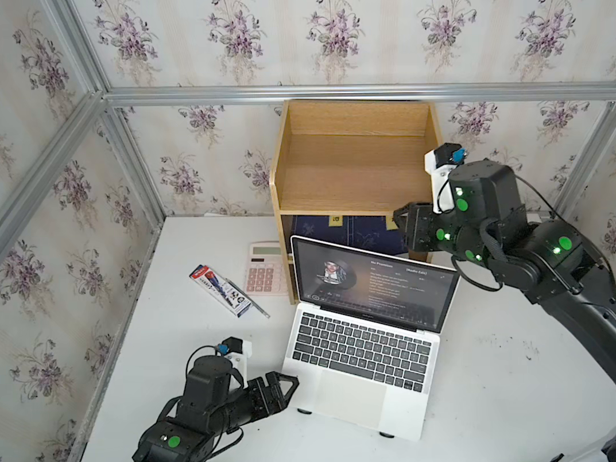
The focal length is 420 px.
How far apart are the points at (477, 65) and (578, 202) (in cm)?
52.3
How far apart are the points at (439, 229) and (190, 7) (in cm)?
70.3
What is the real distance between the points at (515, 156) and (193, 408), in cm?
99.9
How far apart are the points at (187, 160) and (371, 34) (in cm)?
58.0
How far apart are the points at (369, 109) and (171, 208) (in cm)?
68.5
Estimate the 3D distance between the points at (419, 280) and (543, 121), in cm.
62.5
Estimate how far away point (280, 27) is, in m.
0.883
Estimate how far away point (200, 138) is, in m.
1.085
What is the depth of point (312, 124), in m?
0.930
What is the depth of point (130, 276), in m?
1.114
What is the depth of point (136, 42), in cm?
89.6
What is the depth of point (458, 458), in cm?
84.6
